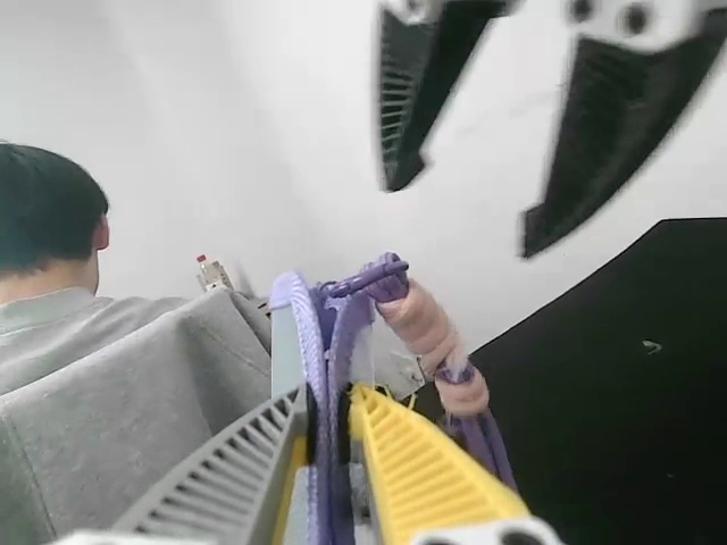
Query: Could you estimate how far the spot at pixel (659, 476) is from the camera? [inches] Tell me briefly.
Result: Along the camera's viewing axis, the spot at pixel (659, 476) is 12.4 inches out.
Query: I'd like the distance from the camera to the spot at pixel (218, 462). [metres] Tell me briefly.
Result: The camera sees the spot at pixel (218, 462) at a depth of 0.094 metres.
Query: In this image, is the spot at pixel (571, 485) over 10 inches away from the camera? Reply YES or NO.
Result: YES
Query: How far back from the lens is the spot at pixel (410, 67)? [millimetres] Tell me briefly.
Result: Relative to the camera, the spot at pixel (410, 67) sits at a depth of 160 millimetres.
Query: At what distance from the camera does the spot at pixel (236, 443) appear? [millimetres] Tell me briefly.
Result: In this image, the depth of the spot at pixel (236, 443) is roughly 100 millimetres.
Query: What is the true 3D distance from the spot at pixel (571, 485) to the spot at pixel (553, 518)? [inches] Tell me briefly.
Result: From the spot at pixel (571, 485) to the spot at pixel (553, 518) it is 1.2 inches.
